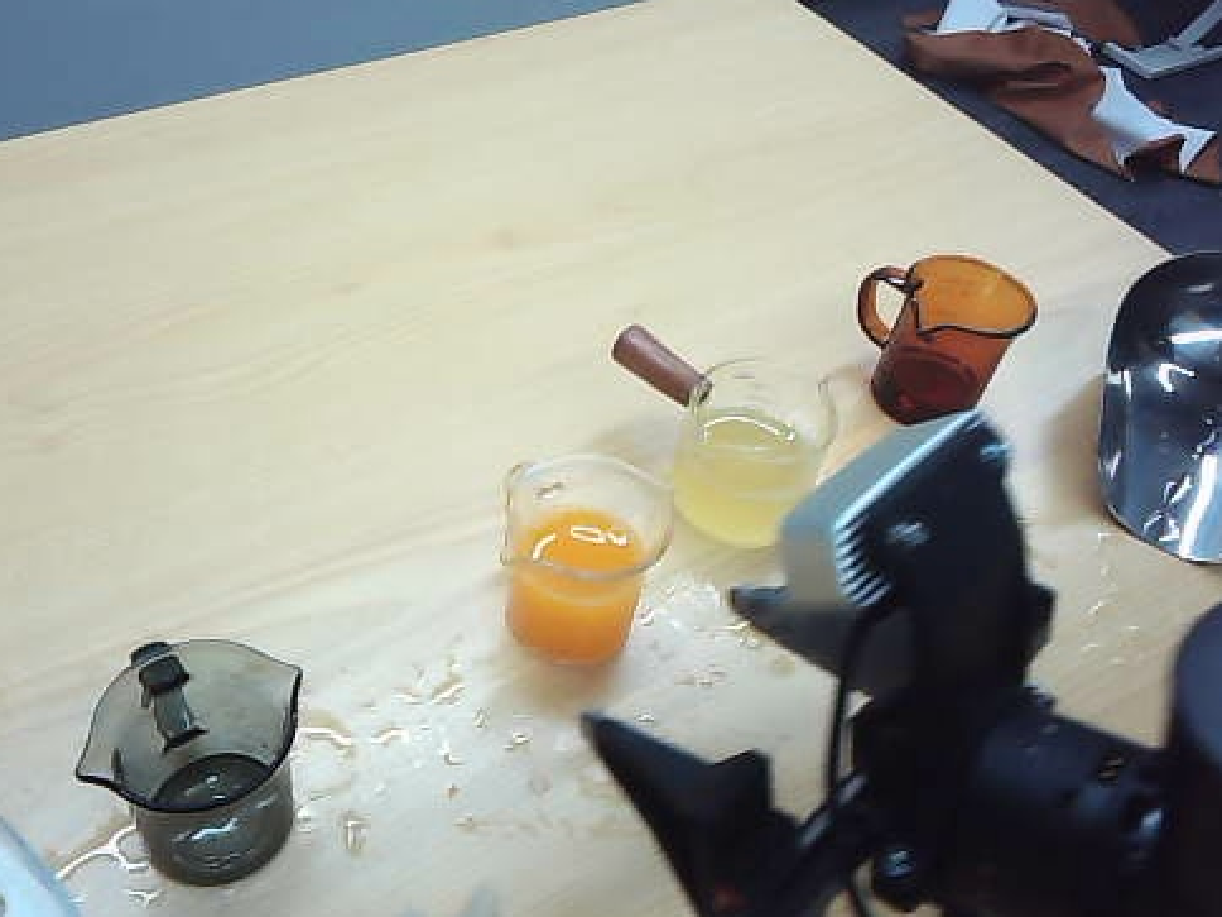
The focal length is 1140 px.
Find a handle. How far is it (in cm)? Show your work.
Position in the image: (645, 354)
Opposite edges: (617, 336), (695, 388)
Size in the image = √((695 - 617)² + (388 - 336)²) = 94 px
Real size ≈ 4.2 cm
Depth = focal length · real size / size in the image = 1140 · 4.2 / 94 = 50.9 cm
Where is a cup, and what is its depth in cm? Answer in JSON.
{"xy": [963, 309], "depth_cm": 52.9}
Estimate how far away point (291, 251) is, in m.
0.587
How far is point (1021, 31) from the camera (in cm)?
249.0
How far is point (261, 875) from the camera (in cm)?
37.5
